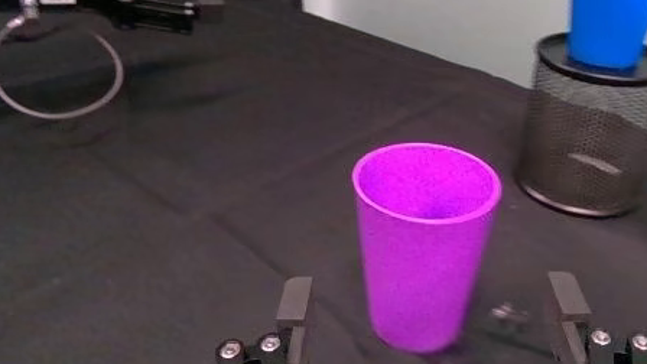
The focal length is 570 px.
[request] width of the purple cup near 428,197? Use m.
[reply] about 0.051 m
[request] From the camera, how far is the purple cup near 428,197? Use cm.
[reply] about 28.1 cm
